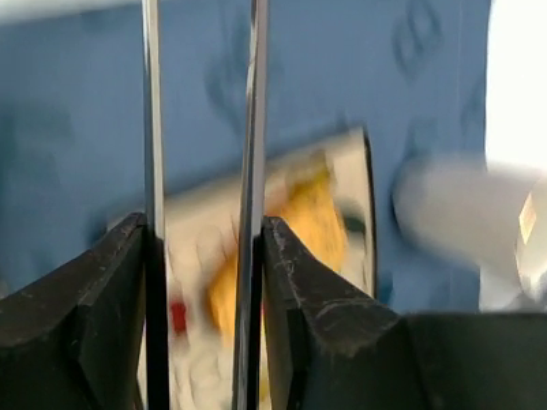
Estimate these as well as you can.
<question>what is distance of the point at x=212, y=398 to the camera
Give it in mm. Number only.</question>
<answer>365</answer>
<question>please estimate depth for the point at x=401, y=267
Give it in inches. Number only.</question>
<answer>19.6</answer>
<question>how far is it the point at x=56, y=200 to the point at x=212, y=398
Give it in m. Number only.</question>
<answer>0.179</answer>
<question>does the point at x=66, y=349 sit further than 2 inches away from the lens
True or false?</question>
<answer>true</answer>
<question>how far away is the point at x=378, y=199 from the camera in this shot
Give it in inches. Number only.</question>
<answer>17.6</answer>
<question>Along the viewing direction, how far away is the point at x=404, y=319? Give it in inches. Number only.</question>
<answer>1.6</answer>
